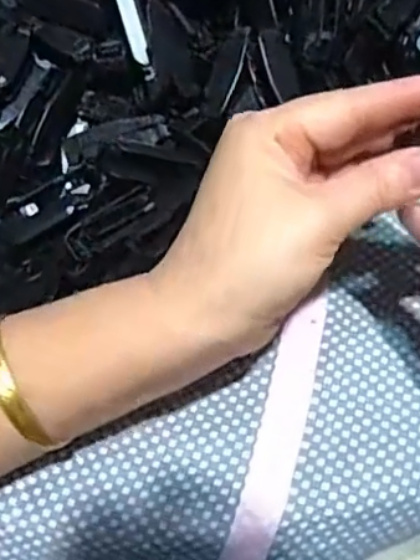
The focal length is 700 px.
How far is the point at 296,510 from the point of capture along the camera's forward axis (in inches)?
11.51

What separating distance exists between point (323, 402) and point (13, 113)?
0.201m

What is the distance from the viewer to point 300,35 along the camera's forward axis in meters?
0.337

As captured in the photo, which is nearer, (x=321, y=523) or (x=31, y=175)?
(x=321, y=523)

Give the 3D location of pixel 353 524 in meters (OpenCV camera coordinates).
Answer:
(0.060, 0.101, 0.295)

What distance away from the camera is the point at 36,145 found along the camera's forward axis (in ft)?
1.122

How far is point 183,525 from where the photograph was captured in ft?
0.960

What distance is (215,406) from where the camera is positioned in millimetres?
316

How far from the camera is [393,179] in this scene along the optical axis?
24.0 cm

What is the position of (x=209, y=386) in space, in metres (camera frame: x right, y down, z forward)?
(0.000, 0.048, 0.321)

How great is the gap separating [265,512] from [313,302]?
100 millimetres

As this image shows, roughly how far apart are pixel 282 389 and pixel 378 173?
0.118 meters

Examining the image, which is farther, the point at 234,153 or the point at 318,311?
the point at 318,311

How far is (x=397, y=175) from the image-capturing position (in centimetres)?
24.0

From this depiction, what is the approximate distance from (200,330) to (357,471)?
0.363 feet

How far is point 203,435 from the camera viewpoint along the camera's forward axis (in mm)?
311

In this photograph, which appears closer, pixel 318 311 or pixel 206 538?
pixel 206 538

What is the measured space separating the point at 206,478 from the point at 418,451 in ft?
0.296

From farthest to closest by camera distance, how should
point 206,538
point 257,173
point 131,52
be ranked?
point 131,52, point 206,538, point 257,173

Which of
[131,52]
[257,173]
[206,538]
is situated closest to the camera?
[257,173]

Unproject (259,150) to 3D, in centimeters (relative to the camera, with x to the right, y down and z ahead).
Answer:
(1.7, -4.4, 23.7)

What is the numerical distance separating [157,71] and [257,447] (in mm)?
179

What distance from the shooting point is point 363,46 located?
1.113ft
